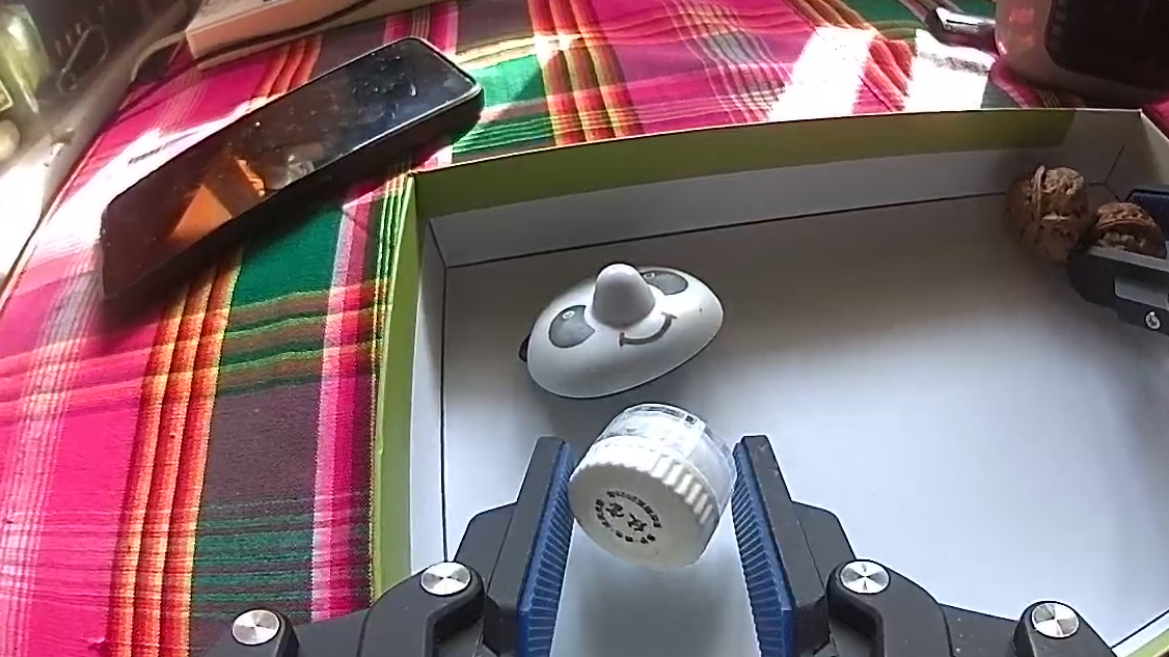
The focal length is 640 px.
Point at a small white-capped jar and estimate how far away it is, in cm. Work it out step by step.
Position in the image: (651, 492)
Edge pixels: (586, 451), (720, 518)
Span in the image = sqrt((720 - 586)^2 + (518 - 451)^2) = 150 px
Actual span ≈ 2.5 cm
Distance = focal length * actual span / span in the image = 640 * 2.5 / 150 = 10.7 cm
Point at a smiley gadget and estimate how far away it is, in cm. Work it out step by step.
Position in the image: (625, 328)
Edge pixels: (533, 378), (701, 283)
Span in the image = sqrt((701 - 533)^2 + (378 - 283)^2) = 193 px
Actual span ≈ 4.3 cm
Distance = focal length * actual span / span in the image = 640 * 4.3 / 193 = 14.3 cm
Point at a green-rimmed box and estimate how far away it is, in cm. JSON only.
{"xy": [402, 316], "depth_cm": 12.6}
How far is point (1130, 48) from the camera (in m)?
0.210
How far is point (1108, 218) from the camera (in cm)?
15.5
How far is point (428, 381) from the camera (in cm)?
13.6
